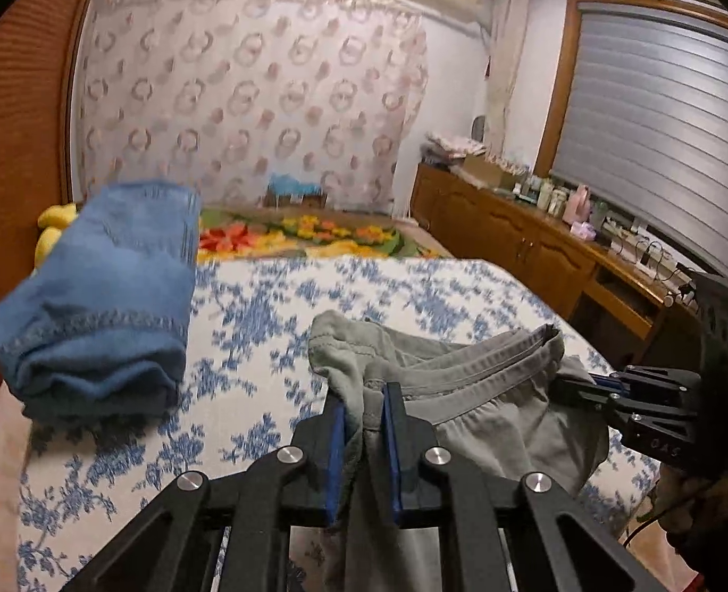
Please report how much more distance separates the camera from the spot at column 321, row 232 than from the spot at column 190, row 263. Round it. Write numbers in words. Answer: Three feet.
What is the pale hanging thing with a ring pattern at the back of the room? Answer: A curtain
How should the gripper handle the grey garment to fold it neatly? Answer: Grip it gently by an edge, lift it slowly, and smooth out the wrinkles before folding it over.
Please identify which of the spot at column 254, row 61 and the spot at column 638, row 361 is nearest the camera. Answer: The spot at column 638, row 361.
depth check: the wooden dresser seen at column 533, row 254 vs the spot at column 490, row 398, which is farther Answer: The wooden dresser seen at column 533, row 254.
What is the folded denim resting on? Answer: A white cloth with blue flowers
